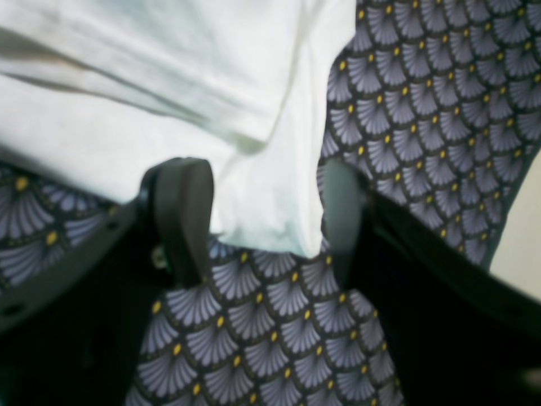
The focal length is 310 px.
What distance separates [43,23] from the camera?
0.128 metres

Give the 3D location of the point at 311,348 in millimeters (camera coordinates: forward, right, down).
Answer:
(210, 28, 99)

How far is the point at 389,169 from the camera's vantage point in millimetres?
229

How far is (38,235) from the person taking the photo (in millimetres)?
140

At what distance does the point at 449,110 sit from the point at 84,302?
0.281 meters

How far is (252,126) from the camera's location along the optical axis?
0.160 meters

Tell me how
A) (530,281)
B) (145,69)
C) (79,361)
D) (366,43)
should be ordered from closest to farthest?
(79,361) → (145,69) → (366,43) → (530,281)

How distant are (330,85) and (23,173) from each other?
0.175 m

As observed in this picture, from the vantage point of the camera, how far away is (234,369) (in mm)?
188

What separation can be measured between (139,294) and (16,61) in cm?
12.1

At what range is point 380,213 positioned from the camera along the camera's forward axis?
83mm

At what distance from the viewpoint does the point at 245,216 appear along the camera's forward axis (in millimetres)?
167

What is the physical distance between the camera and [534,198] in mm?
321

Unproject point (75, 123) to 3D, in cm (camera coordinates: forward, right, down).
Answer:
(13.9, -8.9, -3.6)

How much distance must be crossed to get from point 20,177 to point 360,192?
146 millimetres

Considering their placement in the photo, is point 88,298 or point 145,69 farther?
point 145,69

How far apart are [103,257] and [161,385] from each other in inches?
5.30

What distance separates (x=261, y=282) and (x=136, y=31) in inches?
5.84

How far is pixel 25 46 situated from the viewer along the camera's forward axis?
0.420 ft

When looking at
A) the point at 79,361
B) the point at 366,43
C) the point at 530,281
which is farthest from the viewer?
the point at 530,281

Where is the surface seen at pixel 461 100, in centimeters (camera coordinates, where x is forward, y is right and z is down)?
(25.7, 15.8, -8.5)

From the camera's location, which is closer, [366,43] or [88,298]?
[88,298]

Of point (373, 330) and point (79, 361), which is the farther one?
point (373, 330)
